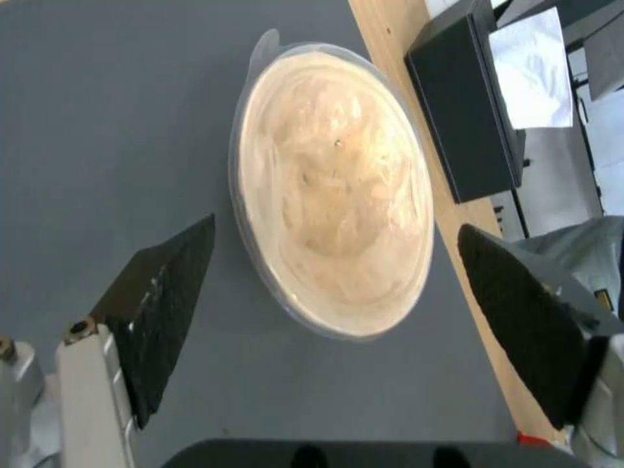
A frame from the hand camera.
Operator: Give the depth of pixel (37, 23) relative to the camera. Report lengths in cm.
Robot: 16.7
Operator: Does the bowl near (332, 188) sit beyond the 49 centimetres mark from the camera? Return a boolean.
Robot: false
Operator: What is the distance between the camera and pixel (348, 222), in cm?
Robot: 27.0
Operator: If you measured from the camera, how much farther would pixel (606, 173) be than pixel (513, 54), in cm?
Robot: 177.9
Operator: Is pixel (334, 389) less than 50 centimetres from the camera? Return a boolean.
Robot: true
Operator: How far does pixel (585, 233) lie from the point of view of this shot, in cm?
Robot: 101.4
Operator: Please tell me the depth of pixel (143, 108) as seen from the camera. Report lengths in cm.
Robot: 19.8
